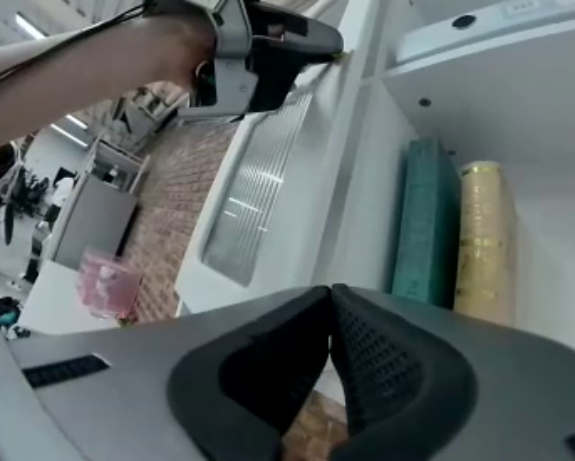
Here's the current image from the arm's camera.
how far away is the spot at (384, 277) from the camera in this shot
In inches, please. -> I'd say 11.1 in.
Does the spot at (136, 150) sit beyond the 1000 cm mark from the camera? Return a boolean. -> False
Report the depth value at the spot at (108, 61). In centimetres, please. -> Estimated at 16.4 cm.
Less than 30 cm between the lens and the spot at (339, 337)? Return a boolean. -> True
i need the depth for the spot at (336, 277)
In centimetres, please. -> 23.0 cm, roughly.
